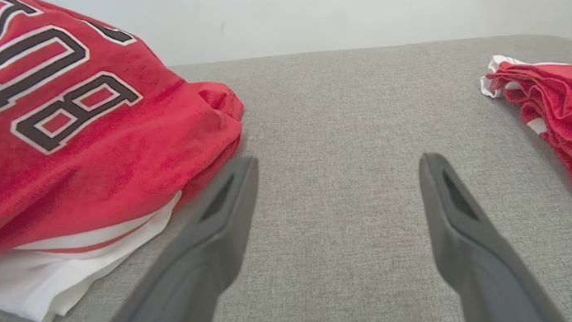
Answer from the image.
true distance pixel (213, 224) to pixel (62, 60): 7.5 inches
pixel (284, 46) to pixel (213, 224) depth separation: 22.2 inches
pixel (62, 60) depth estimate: 9.2 inches
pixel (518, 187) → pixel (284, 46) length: 19.1 inches
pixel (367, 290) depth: 8.1 inches
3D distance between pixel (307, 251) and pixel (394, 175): 3.2 inches
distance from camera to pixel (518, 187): 9.3 inches
